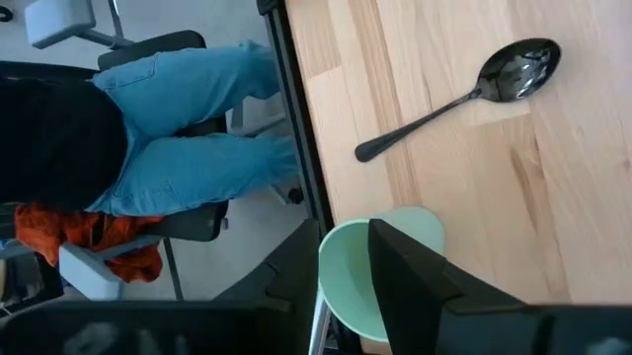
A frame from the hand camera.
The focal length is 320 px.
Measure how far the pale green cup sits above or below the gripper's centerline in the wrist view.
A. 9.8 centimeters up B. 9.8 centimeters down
B. 9.8 centimeters down
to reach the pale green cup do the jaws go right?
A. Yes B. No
A. Yes
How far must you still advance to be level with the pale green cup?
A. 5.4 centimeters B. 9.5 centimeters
B. 9.5 centimeters
